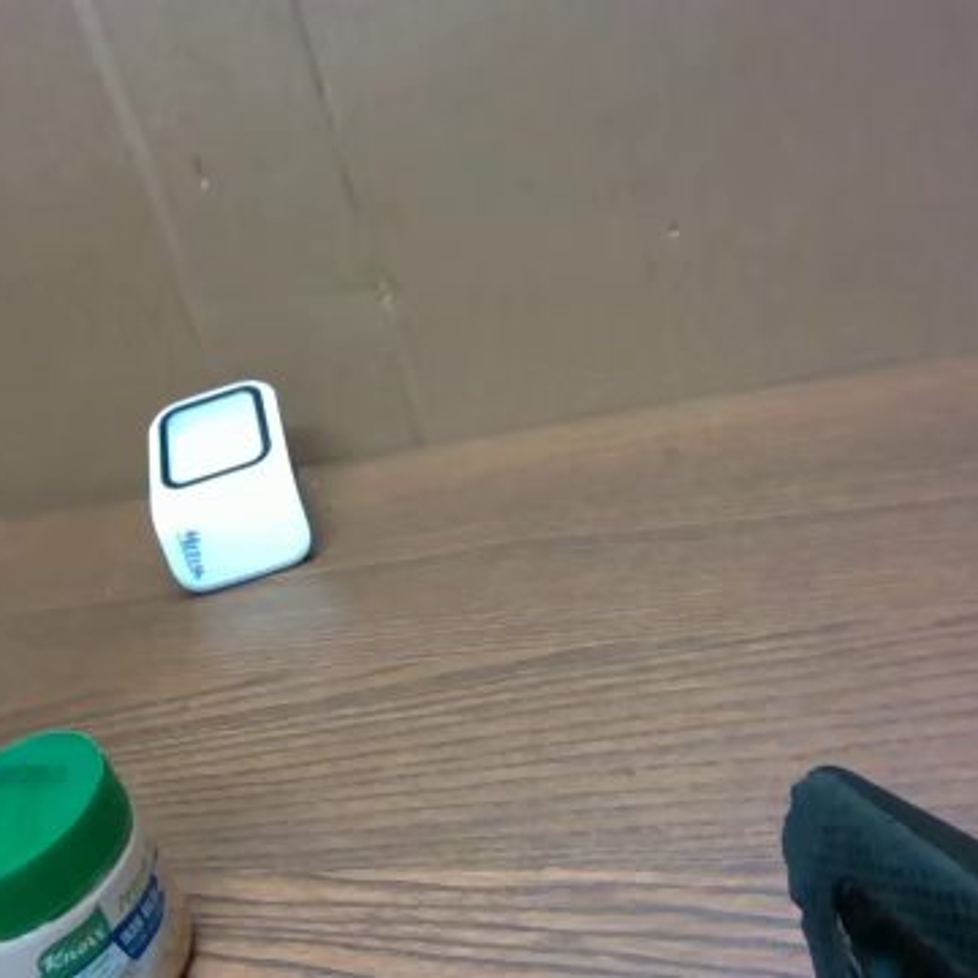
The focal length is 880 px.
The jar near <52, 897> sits 0.206 m from the gripper's fingertips.
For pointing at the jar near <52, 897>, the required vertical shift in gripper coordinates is down.
